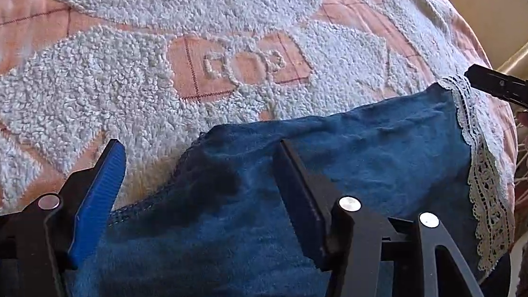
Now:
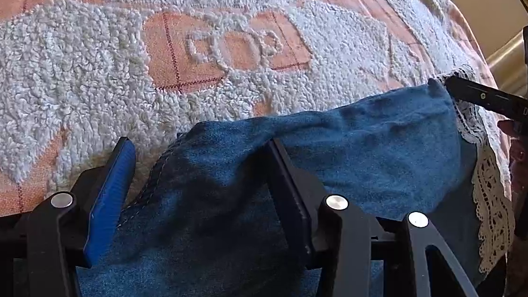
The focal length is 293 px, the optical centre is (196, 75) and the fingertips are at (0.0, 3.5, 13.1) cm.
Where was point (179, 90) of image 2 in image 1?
[198, 100]
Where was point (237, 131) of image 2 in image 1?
[252, 132]
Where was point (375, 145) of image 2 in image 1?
[366, 147]
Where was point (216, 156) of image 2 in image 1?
[230, 153]
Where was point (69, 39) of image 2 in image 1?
[107, 59]
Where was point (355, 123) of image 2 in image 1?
[349, 128]
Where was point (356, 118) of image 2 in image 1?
[350, 124]
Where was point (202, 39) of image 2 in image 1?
[217, 58]
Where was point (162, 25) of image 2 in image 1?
[183, 47]
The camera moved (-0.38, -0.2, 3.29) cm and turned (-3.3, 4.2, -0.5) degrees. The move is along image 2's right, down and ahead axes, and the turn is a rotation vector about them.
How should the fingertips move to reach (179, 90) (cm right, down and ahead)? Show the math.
Same point in image 1: (198, 100)
Lens distortion: small
Without the rotation = (198, 100) rotated by (3.3, -4.2, 0.5) degrees = (176, 83)
Parallax in y = 83 - 90 = -7 px, too small to triangulate
Estimated depth ≈ 13.9 cm
Right of the camera = (x - centre x) × depth / focal length = (179 - 196) × 13.9 / 293 = -0.8 cm
Down from the camera = (y - centre y) × depth / focal length = (90 - 75) × 13.9 / 293 = 0.7 cm
Offset = (right, down, depth) - fingertips = (-0.8, 0.7, 13.9) - (0.0, 3.5, 13.1) = (-0.8, -2.8, 0.8) cm
Between the fingers? no
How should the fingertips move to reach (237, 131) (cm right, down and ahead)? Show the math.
Same point in image 1: (252, 132)
Lens distortion: small
Without the rotation = (252, 132) rotated by (3.3, -4.2, 0.5) degrees = (229, 115)
Parallax in y = 115 - 131 = -16 px
Pixels from centre = 115 - 75 = 40 px
Depth = (focal length × move down - pixels from centre × move ahead) / parallax = (293 × (-0.2) - 40 × 3.29) / (-16) = (-58.6 - 131.6) / (-16) = -190.2 / (-16) = 11.9 cm
Right of the camera = (x - centre x) × depth / focal length = (237 - 196) × 11.9 / 293 = 1.7 cm
Down from the camera = (y - centre y) × depth / focal length = (131 - 75) × 11.9 / 293 = 2.3 cm
Offset = (right, down, depth) - fingertips = (1.7, 2.3, 11.9) - (0.0, 3.5, 13.1) = (1.7, -1.2, -1.2) cm
Between the fingers? maybe
